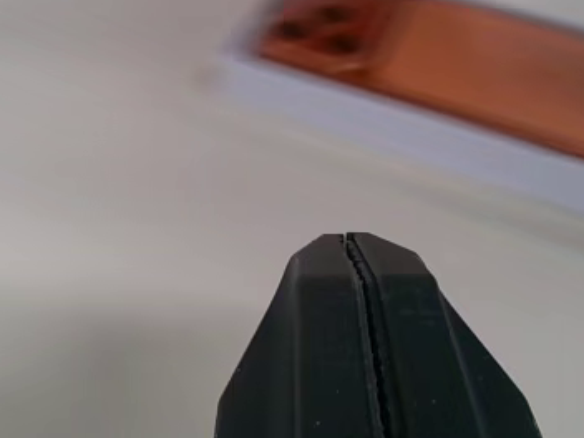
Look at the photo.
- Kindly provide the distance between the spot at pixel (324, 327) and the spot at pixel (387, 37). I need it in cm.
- 19.3 cm
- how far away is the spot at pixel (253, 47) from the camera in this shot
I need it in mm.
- 235 mm
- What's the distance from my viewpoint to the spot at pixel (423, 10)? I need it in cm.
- 26.0 cm
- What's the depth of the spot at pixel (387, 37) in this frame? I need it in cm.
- 24.3 cm
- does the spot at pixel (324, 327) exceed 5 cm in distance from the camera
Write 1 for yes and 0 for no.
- 1
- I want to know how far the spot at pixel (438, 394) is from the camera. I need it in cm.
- 6.3 cm
